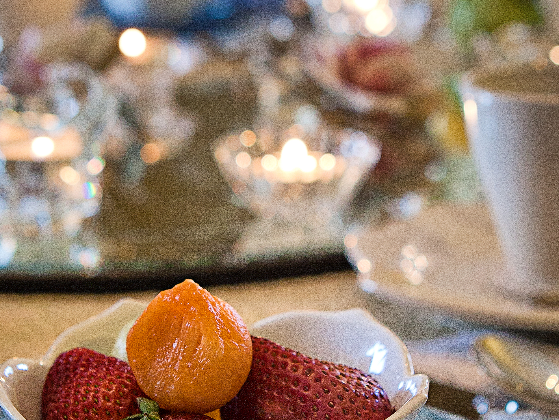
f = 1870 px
distance from point (75,237) to the glass candle holder at (34,150)?
4.4cm
is point (243,369) nearer to camera compared to point (326,259)
Write 1 for yes and 0 for no.
1
What is the distance between the camera and the glass candle holder at (34,150)?
84.9cm
how far is it point (16,141) to point (326,259)
15.2cm
Estimate how far from the lens point (75,237) is.
86.3cm
Could you estimate how far point (16,141) is from the camera?
85.1cm
